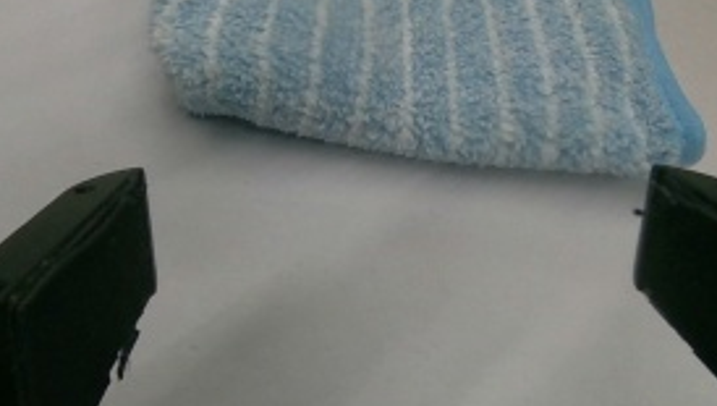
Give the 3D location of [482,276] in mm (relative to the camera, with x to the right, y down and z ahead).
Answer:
(32, 19, 152)

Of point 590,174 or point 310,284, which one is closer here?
point 310,284

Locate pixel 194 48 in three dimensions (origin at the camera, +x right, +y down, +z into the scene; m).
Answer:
(-0.042, -0.040, 0.143)

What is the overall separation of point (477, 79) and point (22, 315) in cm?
13.3

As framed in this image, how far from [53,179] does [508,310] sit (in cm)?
12.4

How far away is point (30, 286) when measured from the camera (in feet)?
0.205

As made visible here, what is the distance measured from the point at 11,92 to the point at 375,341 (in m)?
0.126

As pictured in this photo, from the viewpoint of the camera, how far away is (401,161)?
0.168m

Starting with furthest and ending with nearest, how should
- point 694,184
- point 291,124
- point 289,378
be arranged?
point 291,124
point 289,378
point 694,184

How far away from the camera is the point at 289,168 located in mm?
161

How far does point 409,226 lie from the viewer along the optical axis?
0.157 metres

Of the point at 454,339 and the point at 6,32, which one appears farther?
the point at 6,32

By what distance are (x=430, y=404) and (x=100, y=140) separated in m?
0.112

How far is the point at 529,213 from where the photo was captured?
165 mm

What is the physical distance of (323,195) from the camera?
15.8cm

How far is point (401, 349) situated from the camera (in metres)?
0.139

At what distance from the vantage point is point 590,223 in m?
0.166

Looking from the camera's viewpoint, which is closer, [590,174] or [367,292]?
[367,292]

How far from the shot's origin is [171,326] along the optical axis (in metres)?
0.134

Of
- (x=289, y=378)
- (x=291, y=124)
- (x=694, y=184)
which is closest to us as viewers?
(x=694, y=184)

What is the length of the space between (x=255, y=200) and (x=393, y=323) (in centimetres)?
4.9

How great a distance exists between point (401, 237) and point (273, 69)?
0.185ft

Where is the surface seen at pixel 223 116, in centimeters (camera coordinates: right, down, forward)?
(-4.0, -2.6, 16.7)
